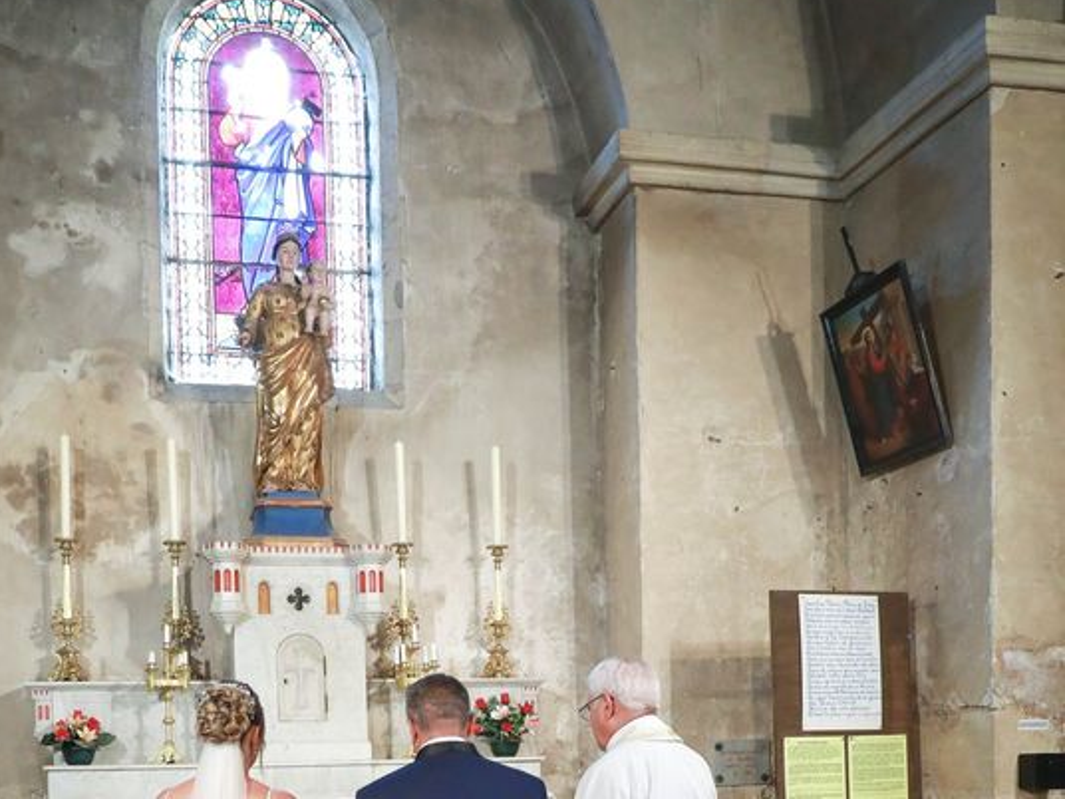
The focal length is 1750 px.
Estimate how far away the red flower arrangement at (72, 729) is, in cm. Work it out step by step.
Endpoints: (40, 738), (115, 737)
Physical span ≈ 34.2 cm
Apparent span = √((115 - 40)² + (738 - 737)²) = 75 px
Depth = focal length · physical span / apparent span = 1750 · 34.2 / 75 = 798.0 cm
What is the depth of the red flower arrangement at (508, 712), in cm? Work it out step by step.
Endpoints: (472, 716), (537, 716)
Physical span ≈ 31.5 cm
Apparent span = 537 - 472 = 65 px
Depth = focal length · physical span / apparent span = 1750 · 31.5 / 65 = 848.1 cm
